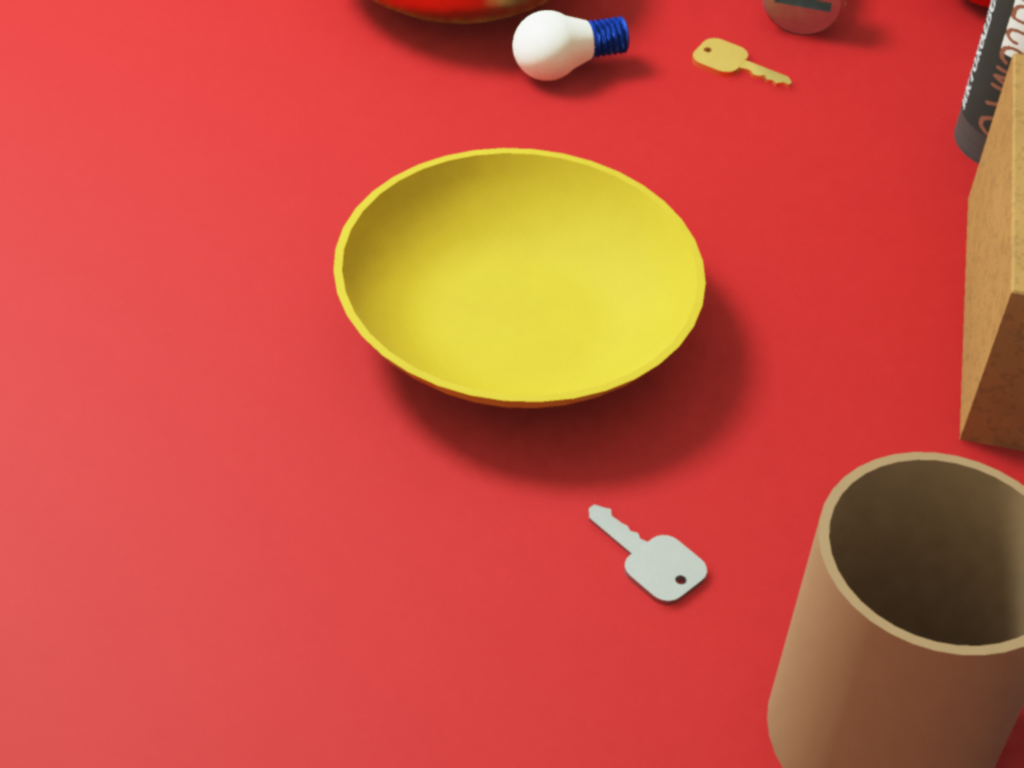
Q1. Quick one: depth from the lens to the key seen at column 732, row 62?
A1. About 80.7 centimeters.

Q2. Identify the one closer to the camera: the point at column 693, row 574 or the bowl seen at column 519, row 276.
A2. The point at column 693, row 574.

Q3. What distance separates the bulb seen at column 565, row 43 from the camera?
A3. About 77.5 centimeters.

